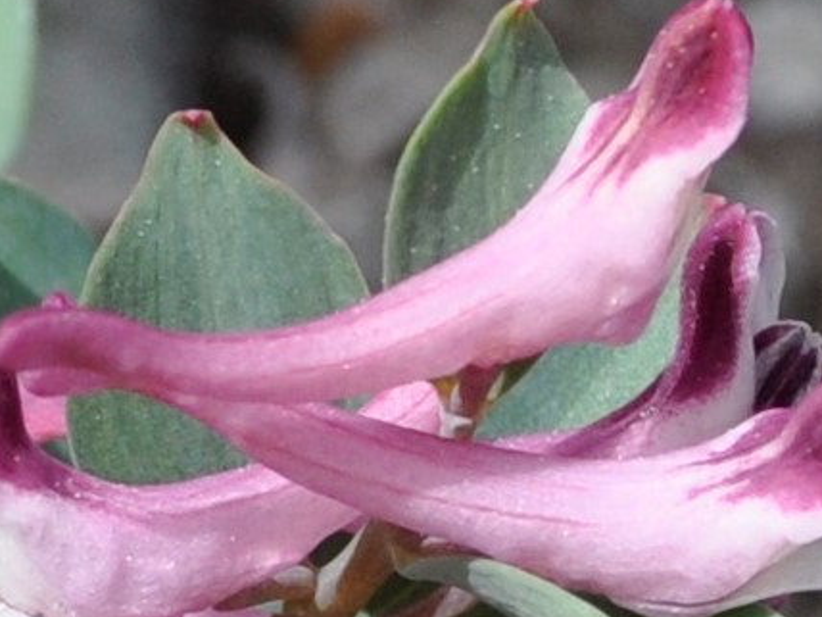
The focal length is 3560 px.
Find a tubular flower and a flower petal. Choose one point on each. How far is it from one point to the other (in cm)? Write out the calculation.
Tubular flower: pixel (663, 468), depth ≈ 7.9 cm
Flower petal: pixel (479, 285), depth ≈ 7.8 cm
Gap in the image plane ≈ 0.6 cm
Depth gap = 7.9 − 7.8 = 0.1 cm
Straight-line distance = √(gap in the image plane² + depth gap²) = √(0.6² + 0.1²) = 0.6 cm
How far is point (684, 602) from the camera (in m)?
0.079
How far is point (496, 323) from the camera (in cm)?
7.8
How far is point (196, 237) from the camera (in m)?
0.085
